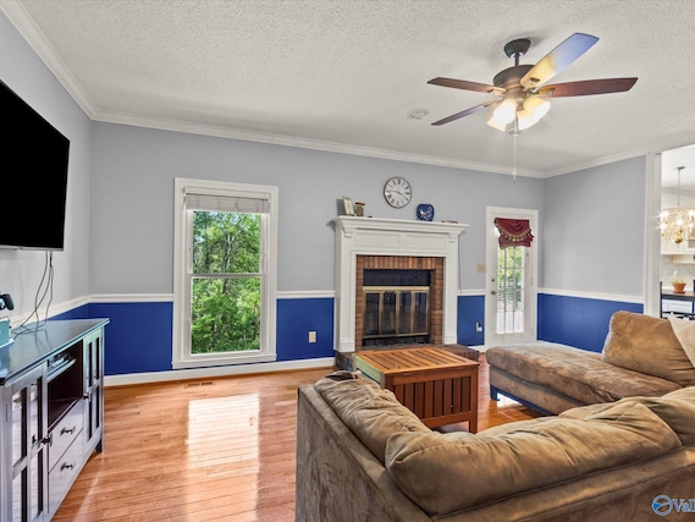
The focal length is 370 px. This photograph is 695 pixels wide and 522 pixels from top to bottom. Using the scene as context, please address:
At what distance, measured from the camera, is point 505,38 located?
7.61 ft

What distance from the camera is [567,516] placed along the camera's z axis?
900 mm

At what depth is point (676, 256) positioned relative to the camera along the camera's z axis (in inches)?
289

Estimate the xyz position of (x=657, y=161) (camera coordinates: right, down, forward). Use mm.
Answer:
(3536, -1130, 4381)

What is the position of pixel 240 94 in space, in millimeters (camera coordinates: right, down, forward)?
(-909, -1401, 3125)

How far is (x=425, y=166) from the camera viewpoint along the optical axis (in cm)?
495

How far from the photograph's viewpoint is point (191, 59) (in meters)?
2.59

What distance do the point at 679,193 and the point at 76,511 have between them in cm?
948

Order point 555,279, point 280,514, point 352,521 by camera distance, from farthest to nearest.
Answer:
1. point 555,279
2. point 280,514
3. point 352,521

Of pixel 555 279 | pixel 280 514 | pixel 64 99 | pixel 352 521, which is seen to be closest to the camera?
pixel 352 521

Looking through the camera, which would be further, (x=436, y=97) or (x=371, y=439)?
(x=436, y=97)

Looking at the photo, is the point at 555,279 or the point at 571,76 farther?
the point at 555,279

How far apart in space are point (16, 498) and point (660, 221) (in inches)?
228

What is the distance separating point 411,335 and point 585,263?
257cm

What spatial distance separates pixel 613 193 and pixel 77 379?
5780 mm

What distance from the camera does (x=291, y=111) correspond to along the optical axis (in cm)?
348

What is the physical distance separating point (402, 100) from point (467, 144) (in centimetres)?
151

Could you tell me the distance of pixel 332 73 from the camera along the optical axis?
2.79m

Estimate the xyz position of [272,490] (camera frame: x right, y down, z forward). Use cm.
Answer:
(-42, 128, 207)

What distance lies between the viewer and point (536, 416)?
3.12m

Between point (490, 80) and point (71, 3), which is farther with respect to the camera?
point (490, 80)

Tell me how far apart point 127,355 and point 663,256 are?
914 cm

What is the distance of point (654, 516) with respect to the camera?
1.05 m
